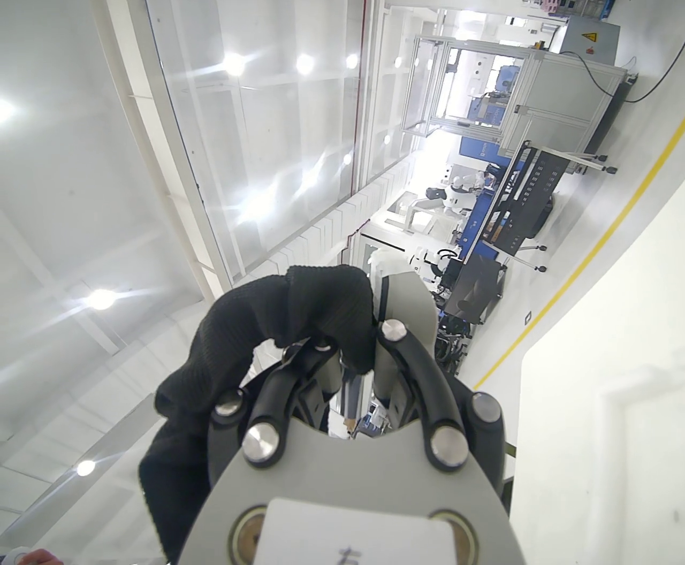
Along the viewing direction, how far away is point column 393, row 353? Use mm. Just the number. 85
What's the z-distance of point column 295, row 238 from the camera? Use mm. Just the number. 4485
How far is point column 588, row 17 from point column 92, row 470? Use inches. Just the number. 311.5
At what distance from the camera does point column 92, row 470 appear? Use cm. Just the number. 300.1
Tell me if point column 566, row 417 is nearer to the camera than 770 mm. Yes
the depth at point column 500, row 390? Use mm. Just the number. 2410
